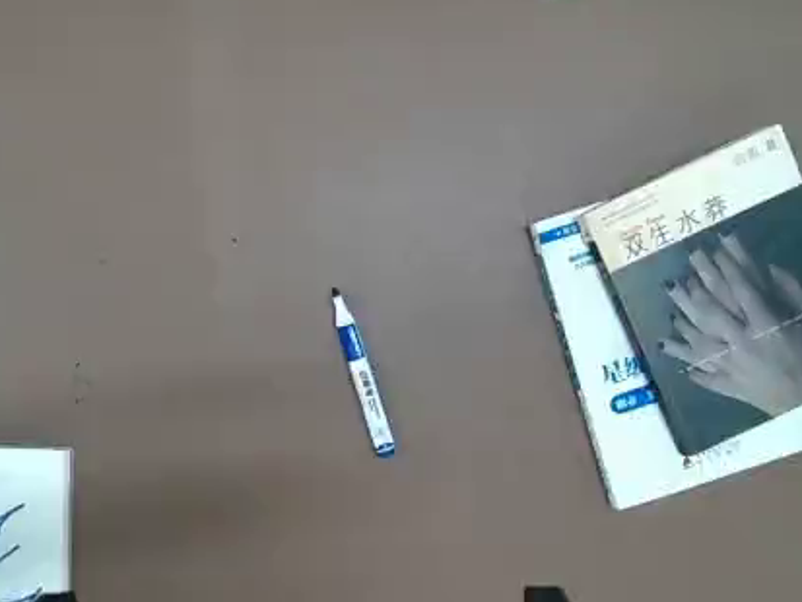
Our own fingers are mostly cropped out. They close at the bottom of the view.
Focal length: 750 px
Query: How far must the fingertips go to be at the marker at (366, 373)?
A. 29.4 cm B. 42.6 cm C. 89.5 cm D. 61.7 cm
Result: B. 42.6 cm
